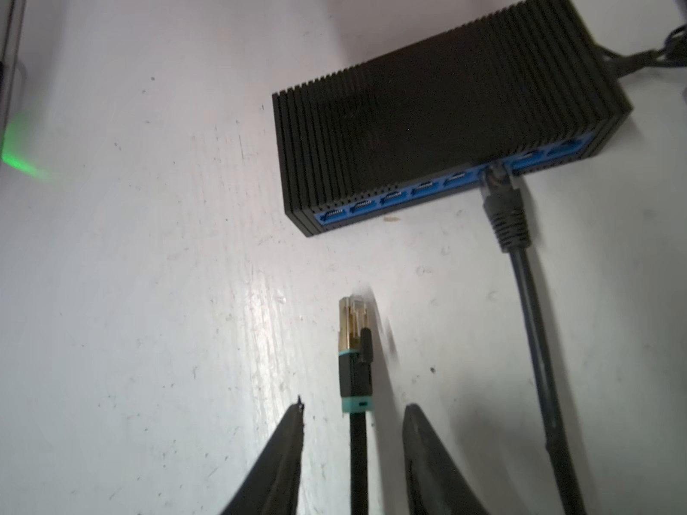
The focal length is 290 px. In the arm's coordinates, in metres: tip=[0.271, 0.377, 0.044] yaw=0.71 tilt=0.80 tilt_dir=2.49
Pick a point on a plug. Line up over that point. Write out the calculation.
Plug: at (354, 331)
Where the gripper would land: (355, 412)
Error right in the image ≈ -0.003 m
Error up in the image ≈ 0.027 m
Image right, in the arm's axes = (cos(yaw), sin(yaw)) = (cos(0.71), sin(0.71)) = (0.758, 0.652)
Image up, in the arm's axes = (-sin(yaw), cos(yaw)) = (-0.652, 0.758)
Move = error right · image right + error up · image up = -0.003 · (0.758, 0.652) + 0.027 · (-0.652, 0.758) = (-0.020, 0.019) m
New position = tip + move = (0.271, 0.377) + (-0.020, 0.019) = (0.251, 0.396) m
Distance to move = √((-0.020)² + 0.019²) = 0.028 m
Lined up before moving (within 0.02 m)? 0.028 ≥ 0.02, so no
